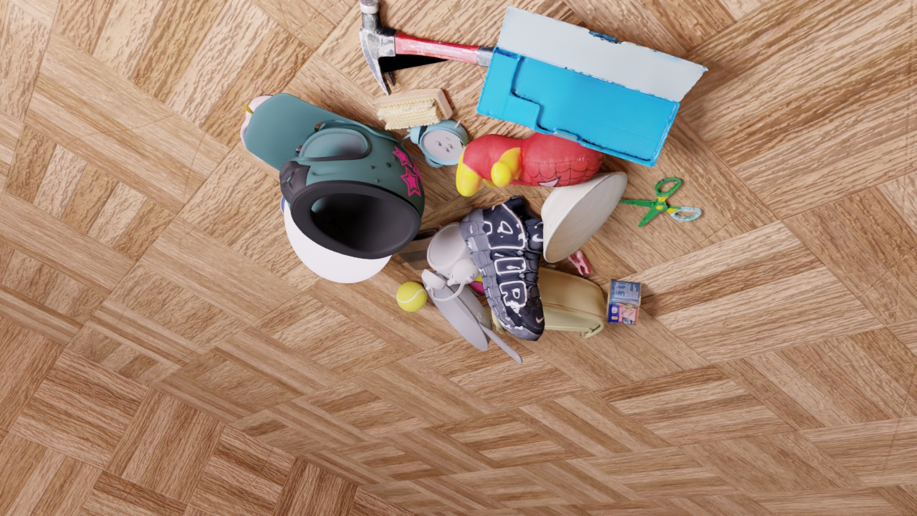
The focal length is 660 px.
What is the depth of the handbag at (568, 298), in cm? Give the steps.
Edges: (539, 269), (603, 328)
Real span across the view ≈ 16.6 cm
Apparent span = √((603 - 539)² + (328 - 269)²) = 87 px
Distance = focal length · real span / apparent span = 660 · 16.6 / 87 = 125.9 cm
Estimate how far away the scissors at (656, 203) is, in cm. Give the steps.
Edges: (620, 202), (702, 212)
Real span across the view ≈ 13.1 cm
Apparent span = √((702 - 620)² + (212 - 202)²) = 83 px
Distance = focal length · real span / apparent span = 660 · 13.1 / 83 = 104.2 cm
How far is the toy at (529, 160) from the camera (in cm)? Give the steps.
Edges: (456, 170), (603, 153)
Real span across the view ≈ 21.3 cm
Apparent span = √((603 - 456)² + (170 - 153)²) = 148 px
Distance = focal length · real span / apparent span = 660 · 21.3 / 148 = 95.0 cm
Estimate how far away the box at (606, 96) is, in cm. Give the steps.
Edges: (491, 58), (675, 115)
Real span across the view ≈ 24.0 cm
Apparent span = √((675 - 491)² + (115 - 58)²) = 193 px
Distance = focal length · real span / apparent span = 660 · 24.0 / 193 = 82.1 cm
